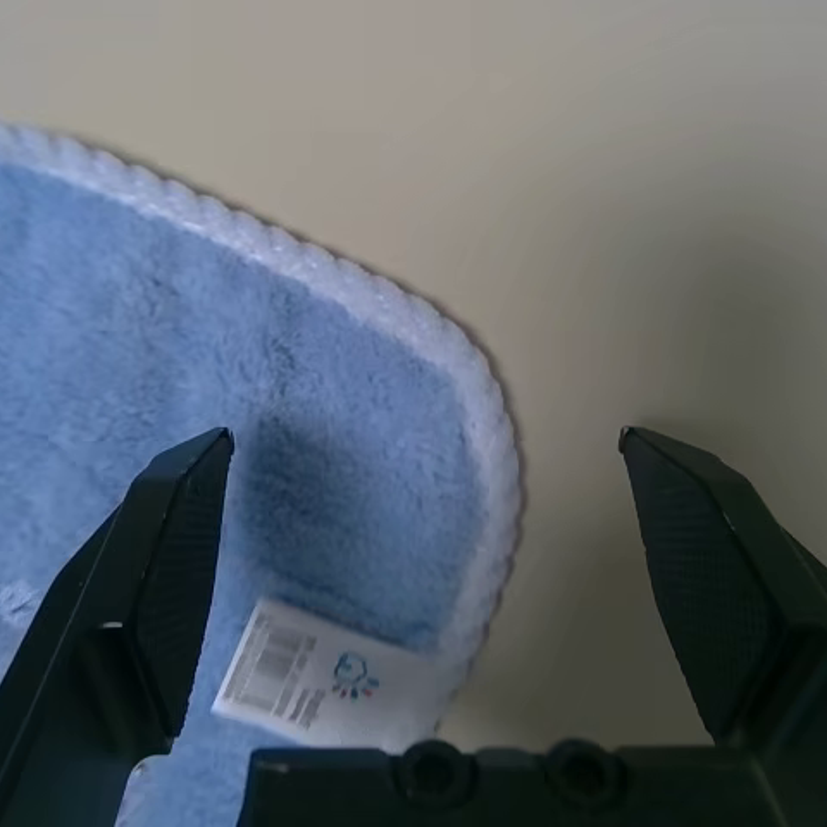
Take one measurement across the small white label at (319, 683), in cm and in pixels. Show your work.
Actual size ≈ 4.5 cm
Endpoints: (233, 654), (436, 723)
Apparent size = √((436 − 233)² + (723 − 654)²) = 214 px
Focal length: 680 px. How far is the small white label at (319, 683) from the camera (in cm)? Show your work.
Distance from the camera = focal length × actual size ÷ apparent size = 680 × 4.5 ÷ 214 = 14.3 cm
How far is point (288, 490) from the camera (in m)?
0.143
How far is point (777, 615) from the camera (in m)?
0.078
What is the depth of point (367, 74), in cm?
14.7
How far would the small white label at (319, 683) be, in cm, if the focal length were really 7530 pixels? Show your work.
Distance from the camera = focal length × actual size ÷ apparent size = 7530 × 4.5 ÷ 214 = 158.3 cm
